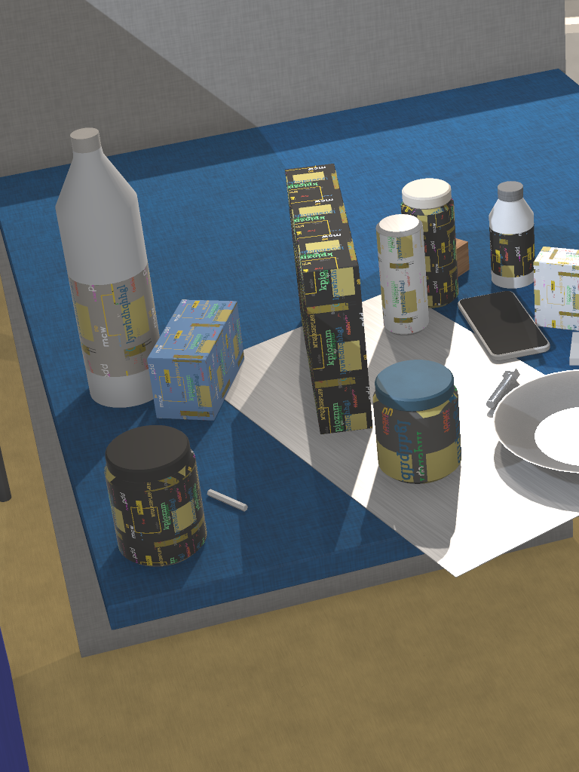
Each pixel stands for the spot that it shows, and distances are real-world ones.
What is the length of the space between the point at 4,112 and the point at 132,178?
8.18 inches

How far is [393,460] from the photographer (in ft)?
5.527

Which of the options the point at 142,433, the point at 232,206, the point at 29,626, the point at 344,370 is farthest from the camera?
the point at 29,626

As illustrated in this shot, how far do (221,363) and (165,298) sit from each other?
0.882 feet

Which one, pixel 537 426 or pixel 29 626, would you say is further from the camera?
pixel 29 626

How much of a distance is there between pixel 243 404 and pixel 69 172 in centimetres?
31.7

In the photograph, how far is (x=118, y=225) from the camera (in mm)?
1775

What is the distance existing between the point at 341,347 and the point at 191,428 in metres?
0.203

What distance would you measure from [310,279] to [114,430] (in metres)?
0.302

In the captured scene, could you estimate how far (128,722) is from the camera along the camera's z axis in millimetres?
2785

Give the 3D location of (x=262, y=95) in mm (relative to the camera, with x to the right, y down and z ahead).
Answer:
(-40, -435, 2522)

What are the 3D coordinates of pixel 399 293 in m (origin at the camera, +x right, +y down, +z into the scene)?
(0.126, -0.105, 1.923)

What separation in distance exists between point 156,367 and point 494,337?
0.391 m

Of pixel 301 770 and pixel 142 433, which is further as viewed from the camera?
pixel 301 770

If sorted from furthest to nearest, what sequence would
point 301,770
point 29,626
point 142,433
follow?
point 29,626 > point 301,770 > point 142,433

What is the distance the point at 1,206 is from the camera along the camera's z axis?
2385 mm

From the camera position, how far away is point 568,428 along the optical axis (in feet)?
5.732

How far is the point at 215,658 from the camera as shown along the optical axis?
9.523 feet

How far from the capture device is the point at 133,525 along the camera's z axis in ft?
5.232

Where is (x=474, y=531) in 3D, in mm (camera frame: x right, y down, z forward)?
(178, 140, 1618)

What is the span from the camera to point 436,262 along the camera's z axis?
196.8cm

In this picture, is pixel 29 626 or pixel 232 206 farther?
pixel 29 626

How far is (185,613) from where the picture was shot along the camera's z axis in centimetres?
295.2
